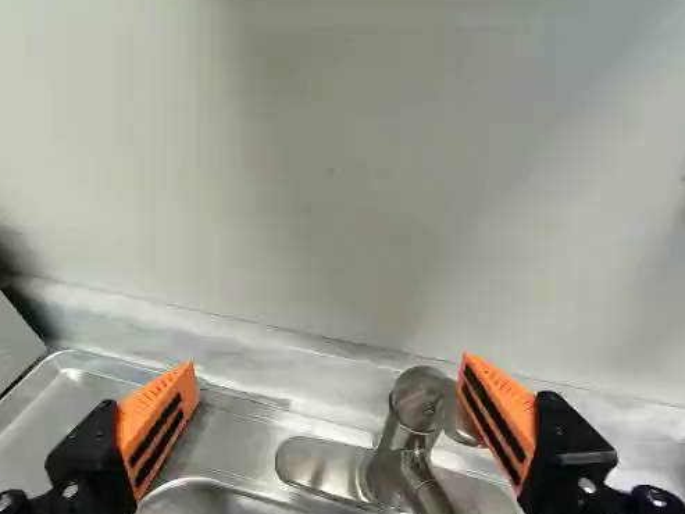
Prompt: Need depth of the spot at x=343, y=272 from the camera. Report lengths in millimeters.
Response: 336 mm

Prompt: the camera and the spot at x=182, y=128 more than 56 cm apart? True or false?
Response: false

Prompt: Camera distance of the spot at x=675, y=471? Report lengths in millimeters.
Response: 359 mm

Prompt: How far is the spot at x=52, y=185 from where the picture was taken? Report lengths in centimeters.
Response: 34.5 cm

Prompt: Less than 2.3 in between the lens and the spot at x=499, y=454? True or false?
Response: false

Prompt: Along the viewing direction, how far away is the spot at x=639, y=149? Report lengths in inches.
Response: 9.2 in

